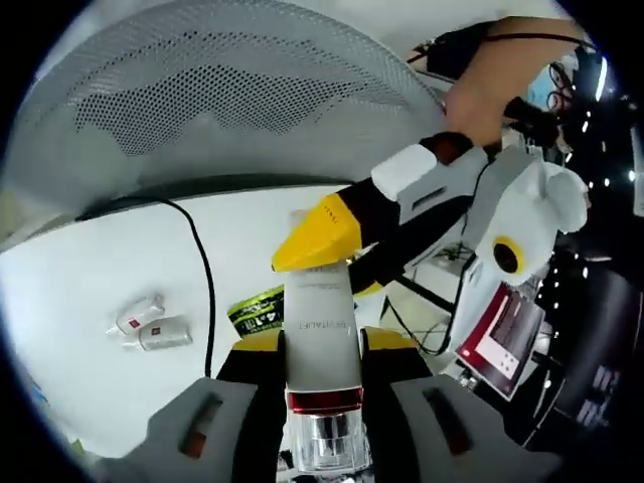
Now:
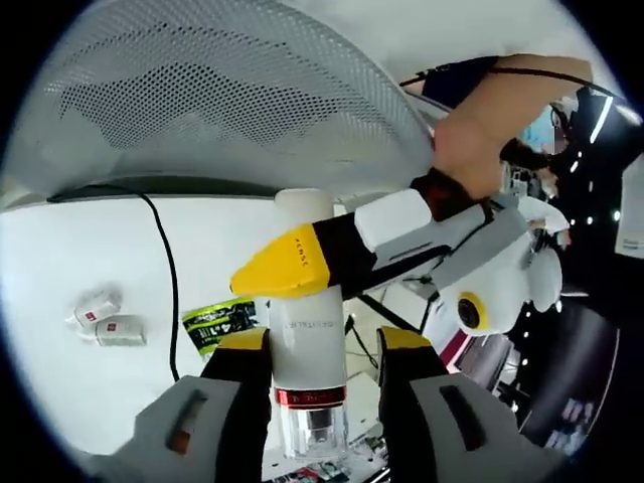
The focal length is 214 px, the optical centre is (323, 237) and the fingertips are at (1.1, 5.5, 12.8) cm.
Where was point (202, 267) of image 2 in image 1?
[240, 261]
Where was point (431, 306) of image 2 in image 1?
[464, 275]
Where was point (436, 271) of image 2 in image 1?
[466, 232]
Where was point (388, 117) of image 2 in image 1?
[402, 94]
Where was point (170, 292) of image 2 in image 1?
[206, 291]
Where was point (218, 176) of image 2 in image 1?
[240, 172]
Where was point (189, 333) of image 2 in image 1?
[235, 326]
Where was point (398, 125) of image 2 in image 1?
[412, 101]
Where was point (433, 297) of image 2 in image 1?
[466, 265]
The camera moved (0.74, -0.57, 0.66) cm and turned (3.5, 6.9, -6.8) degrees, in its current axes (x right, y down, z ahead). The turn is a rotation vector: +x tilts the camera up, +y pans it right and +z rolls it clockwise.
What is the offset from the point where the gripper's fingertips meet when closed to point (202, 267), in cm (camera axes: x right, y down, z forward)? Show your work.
Same point in image 1: (240, 261)
Lens distortion: too large to triangulate
Depth by eye ≈ 23.7 cm
Right of the camera ≈ -15.3 cm
Down from the camera ≈ 3.7 cm
From the fingertips = (right, down, depth) − fingertips = (-15.3, 3.7, 23.7) − (1.1, 5.5, 12.8) = (-16.4, -1.8, 10.9) cm
Between the fingers? no
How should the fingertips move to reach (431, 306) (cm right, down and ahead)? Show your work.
Same point in image 1: (464, 275)
Lens distortion: too large to triangulate
Depth by eye ≈ 31.8 cm
Right of the camera ≈ 18.4 cm
Down from the camera ≈ 11.7 cm
From the fingertips = (right, down, depth) − fingertips = (18.4, 11.7, 31.8) − (1.1, 5.5, 12.8) = (17.3, 6.2, 19.0) cm
Between the fingers? no
